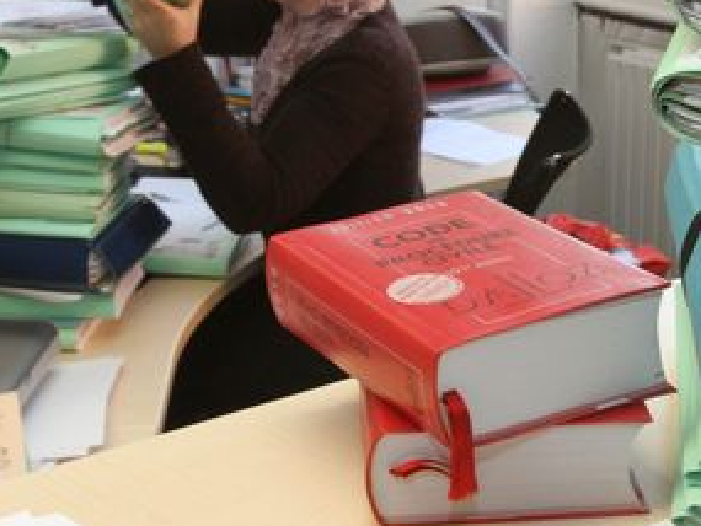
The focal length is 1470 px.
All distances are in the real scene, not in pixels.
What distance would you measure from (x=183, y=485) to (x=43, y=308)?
921 millimetres

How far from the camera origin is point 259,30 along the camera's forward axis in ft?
8.39

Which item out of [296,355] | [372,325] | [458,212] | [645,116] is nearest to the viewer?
[372,325]

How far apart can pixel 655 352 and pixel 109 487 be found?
363mm

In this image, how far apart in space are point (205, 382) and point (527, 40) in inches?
64.6

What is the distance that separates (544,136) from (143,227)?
686mm

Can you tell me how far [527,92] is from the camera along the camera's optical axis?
3.10 metres

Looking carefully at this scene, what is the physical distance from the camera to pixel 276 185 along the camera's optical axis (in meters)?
2.02

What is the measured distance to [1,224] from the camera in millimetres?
1841

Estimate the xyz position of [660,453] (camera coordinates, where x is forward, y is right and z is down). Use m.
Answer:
(0.99, 0.21, 0.13)

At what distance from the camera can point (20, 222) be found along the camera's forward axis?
1.84 m

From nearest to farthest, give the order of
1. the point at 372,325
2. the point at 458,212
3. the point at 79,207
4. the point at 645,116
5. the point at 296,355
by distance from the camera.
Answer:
the point at 372,325, the point at 458,212, the point at 79,207, the point at 296,355, the point at 645,116

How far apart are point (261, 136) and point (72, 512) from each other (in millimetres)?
1205

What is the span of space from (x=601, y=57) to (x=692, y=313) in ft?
8.38

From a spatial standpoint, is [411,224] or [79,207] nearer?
[411,224]

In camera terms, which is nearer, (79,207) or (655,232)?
(79,207)

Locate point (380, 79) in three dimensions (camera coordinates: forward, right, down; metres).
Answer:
(2.13, 0.04, -0.27)

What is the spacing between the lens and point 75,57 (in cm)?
189

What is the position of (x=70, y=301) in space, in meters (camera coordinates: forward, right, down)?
(1.84, -0.34, 0.05)

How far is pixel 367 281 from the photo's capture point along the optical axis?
961 mm

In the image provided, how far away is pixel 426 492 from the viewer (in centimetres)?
91

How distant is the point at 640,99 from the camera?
3.35m

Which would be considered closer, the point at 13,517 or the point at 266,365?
the point at 13,517
